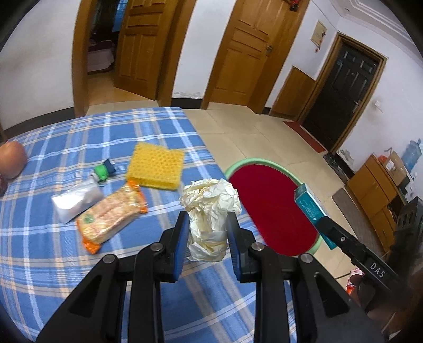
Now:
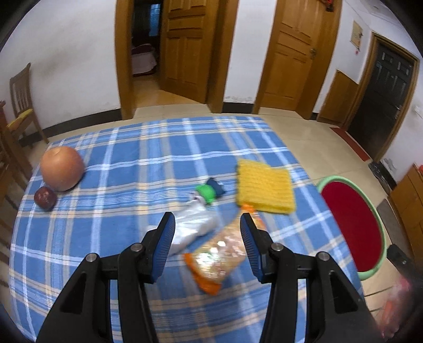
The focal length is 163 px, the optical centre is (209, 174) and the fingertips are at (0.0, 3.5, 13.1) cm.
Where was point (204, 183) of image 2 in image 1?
[102, 164]
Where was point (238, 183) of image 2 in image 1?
[130, 163]
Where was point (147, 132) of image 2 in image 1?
[75, 127]
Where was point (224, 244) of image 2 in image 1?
[100, 210]
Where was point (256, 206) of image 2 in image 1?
[140, 182]
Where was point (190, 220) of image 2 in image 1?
[79, 189]
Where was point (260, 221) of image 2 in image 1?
[140, 194]
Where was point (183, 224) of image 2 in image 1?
[74, 193]
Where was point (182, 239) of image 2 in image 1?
[73, 204]
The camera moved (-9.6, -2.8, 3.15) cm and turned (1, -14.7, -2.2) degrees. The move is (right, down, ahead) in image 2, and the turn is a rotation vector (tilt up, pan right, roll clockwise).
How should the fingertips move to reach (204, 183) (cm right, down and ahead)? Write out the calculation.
Same point in image 1: (102, 164)
Lens distortion: too large to triangulate
Estimated depth ≈ 20.2 cm
Right of the camera = (x - centre x) · depth / focal length = (204 - 209) · 20.2 / 163 = -0.6 cm
Down from the camera = (y - centre y) · depth / focal length = (183 - 174) · 20.2 / 163 = 1.1 cm
Offset = (right, down, depth) - fingertips = (-0.6, 1.1, 20.2) - (0.0, 3.5, 13.1) = (-0.6, -2.4, 7.1) cm
Between the fingers? no
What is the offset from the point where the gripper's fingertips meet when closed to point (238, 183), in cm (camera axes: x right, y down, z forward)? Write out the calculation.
Same point in image 1: (130, 163)
Lens distortion: too large to triangulate
Estimated depth ≈ 21.2 cm
Right of the camera = (x - centre x) · depth / focal length = (238 - 209) · 21.2 / 163 = 3.8 cm
Down from the camera = (y - centre y) · depth / focal length = (183 - 174) · 21.2 / 163 = 1.2 cm
Offset = (right, down, depth) - fingertips = (3.8, 1.2, 21.2) - (0.0, 3.5, 13.1) = (3.8, -2.3, 8.1) cm
Between the fingers? no
